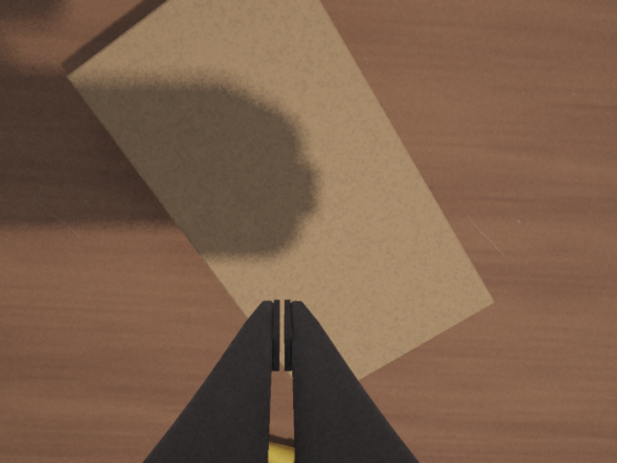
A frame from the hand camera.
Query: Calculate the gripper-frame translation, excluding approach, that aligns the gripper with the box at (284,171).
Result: 0.1 cm right, 3.2 cm up
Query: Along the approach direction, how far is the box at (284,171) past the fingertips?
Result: approx. 4.2 cm
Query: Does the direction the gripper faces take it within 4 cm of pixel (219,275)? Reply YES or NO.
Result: YES
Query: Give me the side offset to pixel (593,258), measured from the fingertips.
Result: 13.0 cm right
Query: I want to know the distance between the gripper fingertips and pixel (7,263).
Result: approx. 13.3 cm
